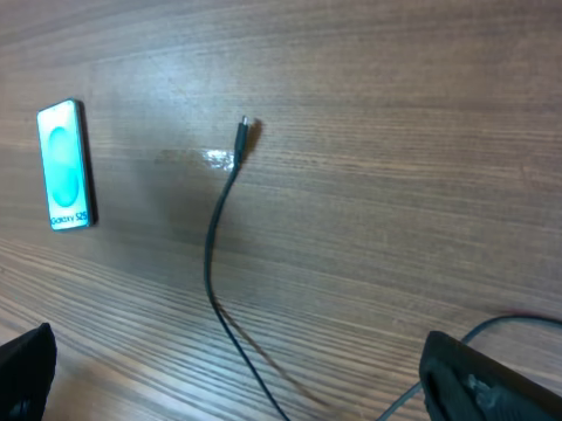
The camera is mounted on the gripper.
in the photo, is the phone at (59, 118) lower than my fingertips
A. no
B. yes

A. no

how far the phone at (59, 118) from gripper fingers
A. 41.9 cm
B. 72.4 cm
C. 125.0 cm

A. 41.9 cm

